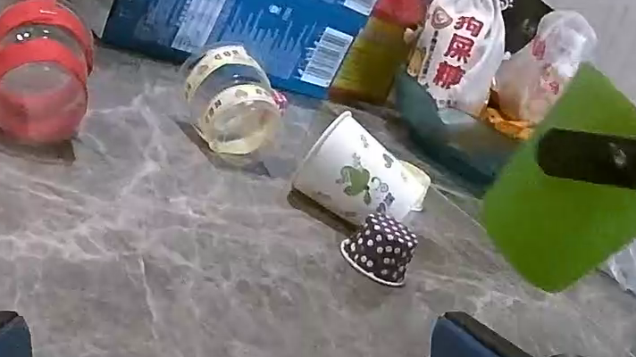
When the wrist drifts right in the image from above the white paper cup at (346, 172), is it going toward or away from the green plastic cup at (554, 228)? Toward
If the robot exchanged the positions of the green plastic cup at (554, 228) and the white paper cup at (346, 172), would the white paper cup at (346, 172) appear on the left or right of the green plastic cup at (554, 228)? Right
